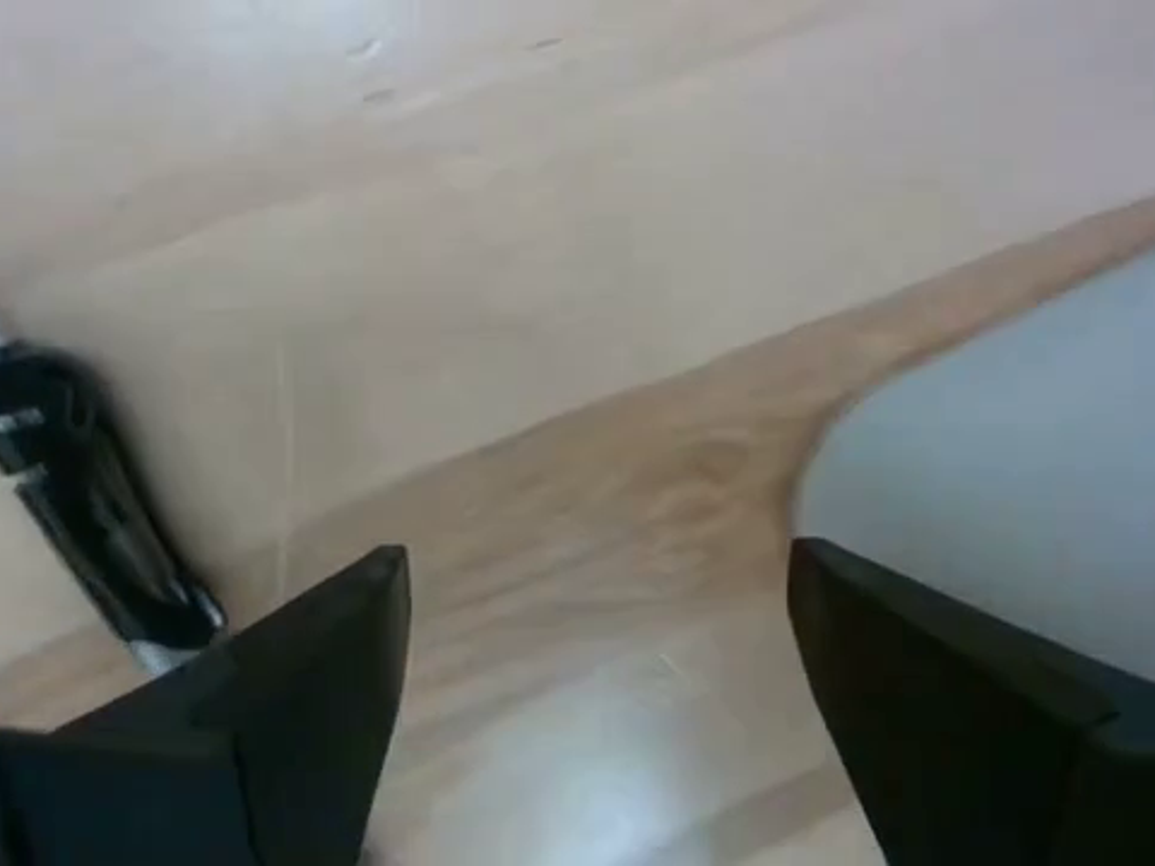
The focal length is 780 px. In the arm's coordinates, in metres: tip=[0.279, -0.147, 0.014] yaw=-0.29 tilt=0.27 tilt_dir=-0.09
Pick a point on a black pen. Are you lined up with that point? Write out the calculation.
Black pen: pixel (27, 395)
Going straight down, the gripper lands at: (542, 509)
Error right in the image ≈ -0.073 m
Error up in the image ≈ 0.027 m
Image right, in the arm's axes = (cos(yaw), sin(yaw)) = (cos(-0.29), sin(-0.29)) = (0.958, -0.286)
Image up, in the arm's axes = (-sin(yaw), cos(yaw)) = (0.286, 0.958)
Move = error right · image right + error up · image up = -0.073 · (0.958, -0.286) + 0.027 · (0.286, 0.958) = (-0.062, 0.047) m
Target = tip + move = (0.279, -0.147) + (-0.062, 0.047) = (0.217, -0.100) m
Distance to move = √((-0.062)² + 0.047²) = 0.078 m
Lined up (within 0.02 m)? 0.078 ≥ 0.02, so no
